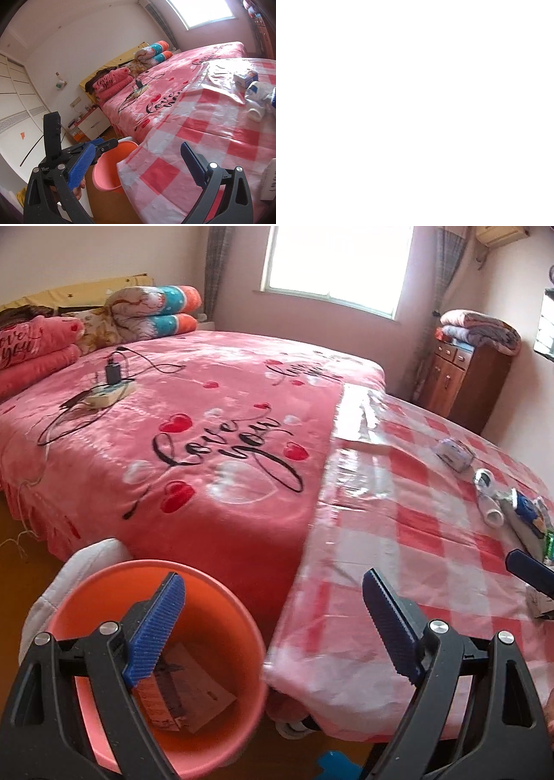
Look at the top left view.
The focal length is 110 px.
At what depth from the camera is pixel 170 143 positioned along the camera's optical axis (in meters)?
0.203

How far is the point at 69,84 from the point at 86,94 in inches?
17.42

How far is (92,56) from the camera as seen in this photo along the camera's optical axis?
6.054 feet

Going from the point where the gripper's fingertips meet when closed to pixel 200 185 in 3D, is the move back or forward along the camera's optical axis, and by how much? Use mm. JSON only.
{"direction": "back", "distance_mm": 70}

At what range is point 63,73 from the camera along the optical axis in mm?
1631

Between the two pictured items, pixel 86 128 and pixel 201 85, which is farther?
pixel 86 128

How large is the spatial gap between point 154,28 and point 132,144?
3.267m

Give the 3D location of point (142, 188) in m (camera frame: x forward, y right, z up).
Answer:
(0.154, 0.006, -0.131)

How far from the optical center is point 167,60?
1.699 metres

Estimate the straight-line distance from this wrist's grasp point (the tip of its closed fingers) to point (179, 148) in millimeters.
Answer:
95

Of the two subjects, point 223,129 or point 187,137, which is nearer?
point 223,129

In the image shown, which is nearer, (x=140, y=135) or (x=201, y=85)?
(x=201, y=85)

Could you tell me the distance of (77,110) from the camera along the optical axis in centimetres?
190.7

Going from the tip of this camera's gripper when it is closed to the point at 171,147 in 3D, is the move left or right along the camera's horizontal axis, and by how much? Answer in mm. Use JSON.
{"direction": "right", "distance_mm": 63}

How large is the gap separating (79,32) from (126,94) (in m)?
2.013

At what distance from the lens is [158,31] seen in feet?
7.806

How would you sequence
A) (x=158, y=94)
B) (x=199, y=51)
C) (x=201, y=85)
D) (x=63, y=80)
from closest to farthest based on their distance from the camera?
(x=201, y=85) < (x=158, y=94) < (x=199, y=51) < (x=63, y=80)

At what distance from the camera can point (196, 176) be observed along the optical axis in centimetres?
6.9

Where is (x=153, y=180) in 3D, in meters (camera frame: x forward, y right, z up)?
(0.158, 0.025, -0.116)

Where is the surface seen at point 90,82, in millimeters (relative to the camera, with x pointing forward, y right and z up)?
(1544, -779, 521)

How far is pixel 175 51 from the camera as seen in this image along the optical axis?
2206 millimetres

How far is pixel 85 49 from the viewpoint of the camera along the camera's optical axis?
173.5 centimetres

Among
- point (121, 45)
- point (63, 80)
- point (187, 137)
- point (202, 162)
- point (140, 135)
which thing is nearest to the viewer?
point (202, 162)

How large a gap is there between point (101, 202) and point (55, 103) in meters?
1.935

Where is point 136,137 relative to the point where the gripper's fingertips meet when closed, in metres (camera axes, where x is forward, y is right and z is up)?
(0.406, -0.014, -0.081)

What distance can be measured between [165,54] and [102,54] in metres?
1.321

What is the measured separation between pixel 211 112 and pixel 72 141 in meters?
2.183
